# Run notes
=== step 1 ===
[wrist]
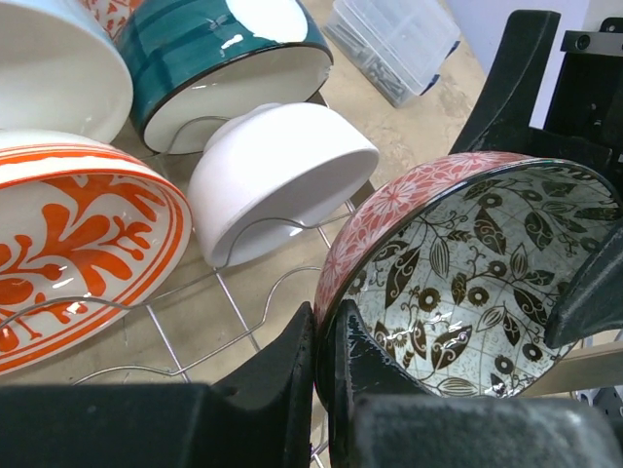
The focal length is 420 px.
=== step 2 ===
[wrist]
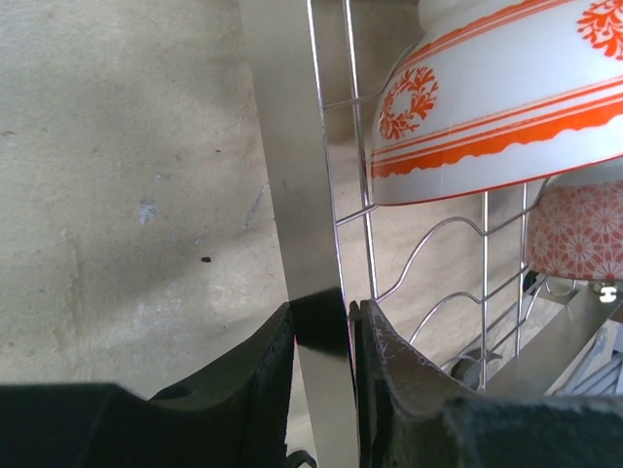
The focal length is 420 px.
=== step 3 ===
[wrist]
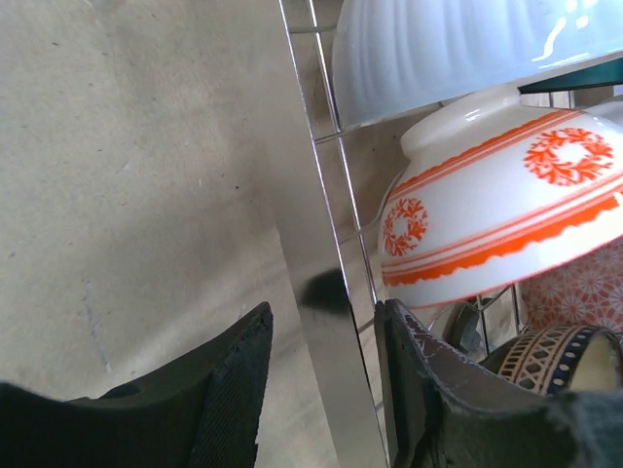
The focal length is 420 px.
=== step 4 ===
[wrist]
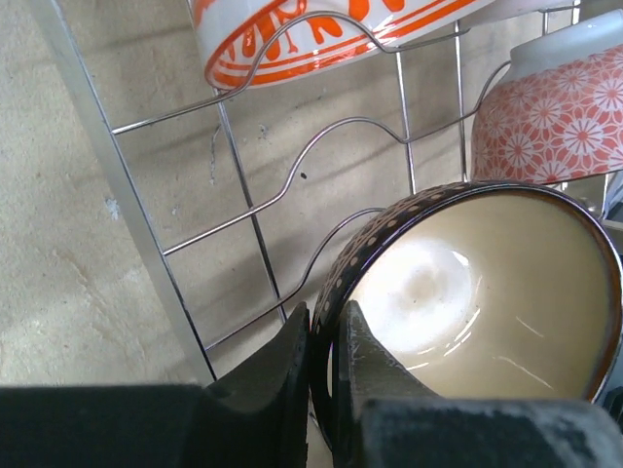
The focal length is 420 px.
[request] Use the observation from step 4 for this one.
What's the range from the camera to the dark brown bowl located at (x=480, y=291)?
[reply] 0.163 m.
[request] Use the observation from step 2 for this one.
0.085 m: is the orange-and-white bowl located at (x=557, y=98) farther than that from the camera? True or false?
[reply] True.
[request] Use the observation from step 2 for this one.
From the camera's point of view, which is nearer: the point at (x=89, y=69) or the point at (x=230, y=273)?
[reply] The point at (x=89, y=69).
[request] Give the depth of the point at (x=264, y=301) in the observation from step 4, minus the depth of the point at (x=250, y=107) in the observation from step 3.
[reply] 0.029 m.
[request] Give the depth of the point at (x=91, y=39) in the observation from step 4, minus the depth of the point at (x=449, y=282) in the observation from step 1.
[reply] -0.026 m.
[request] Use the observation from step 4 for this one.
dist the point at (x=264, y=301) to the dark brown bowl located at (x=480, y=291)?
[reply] 0.108 m.
